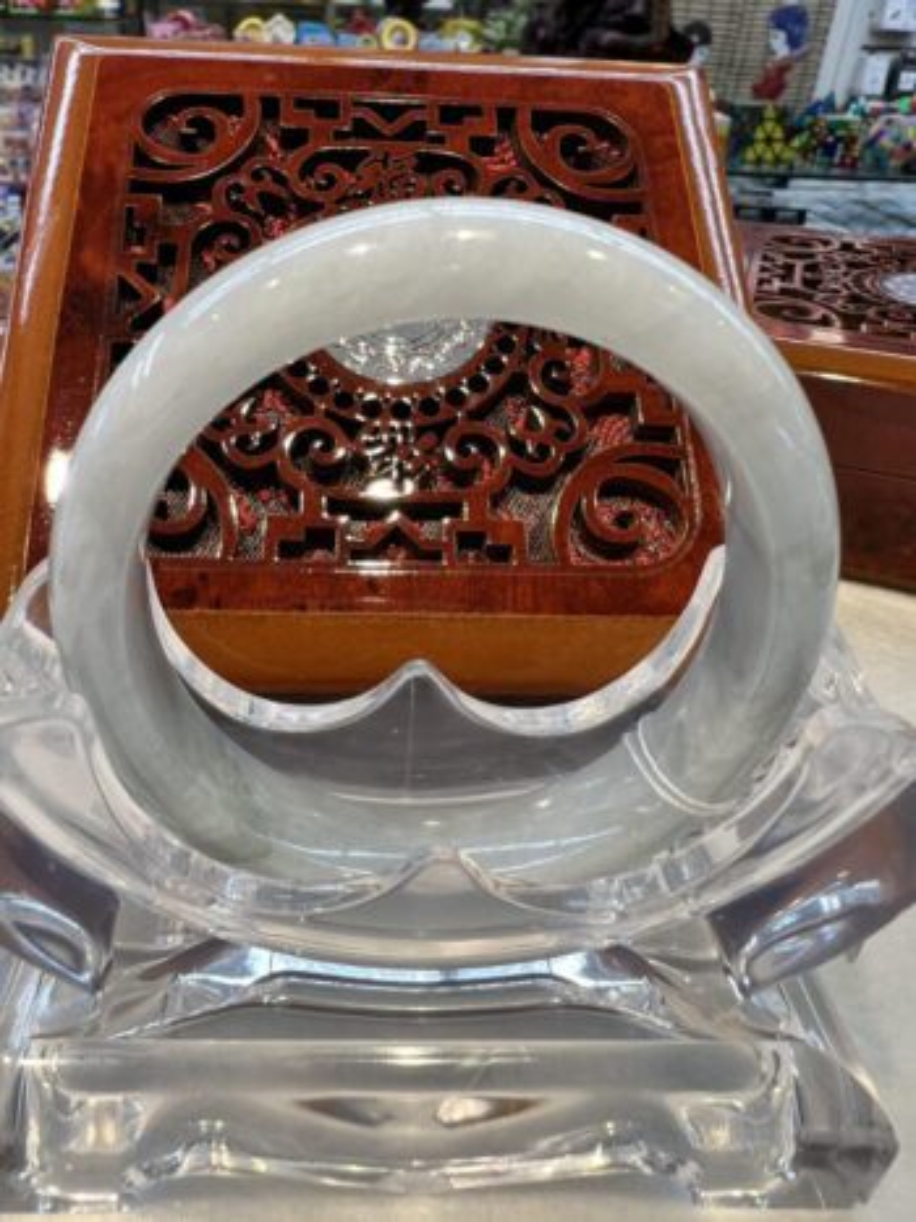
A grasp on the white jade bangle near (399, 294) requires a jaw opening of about seven centimetres.
